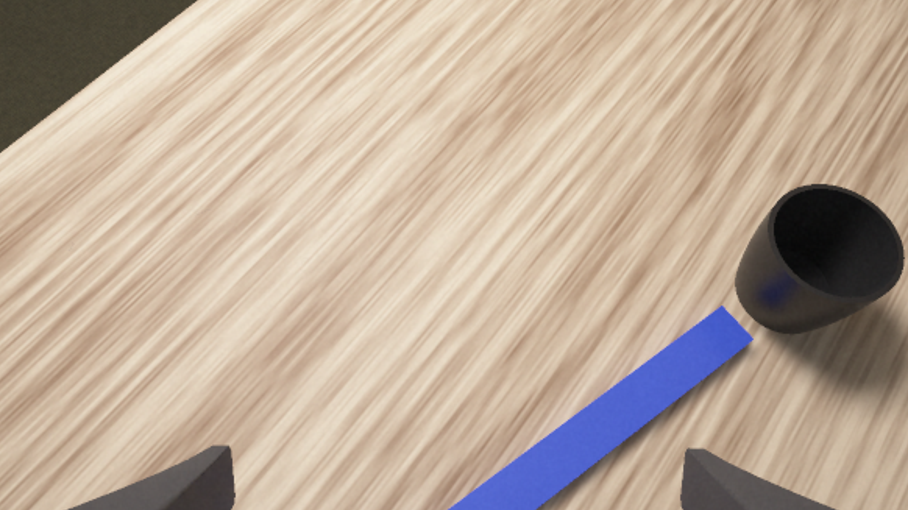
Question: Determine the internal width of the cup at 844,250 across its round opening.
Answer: 1.7 inches

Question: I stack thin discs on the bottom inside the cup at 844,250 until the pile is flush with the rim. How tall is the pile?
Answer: 1.5 inches

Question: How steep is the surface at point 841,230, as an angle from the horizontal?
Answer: 85 degrees

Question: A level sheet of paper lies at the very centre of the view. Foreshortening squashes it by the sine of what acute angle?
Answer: 62 degrees

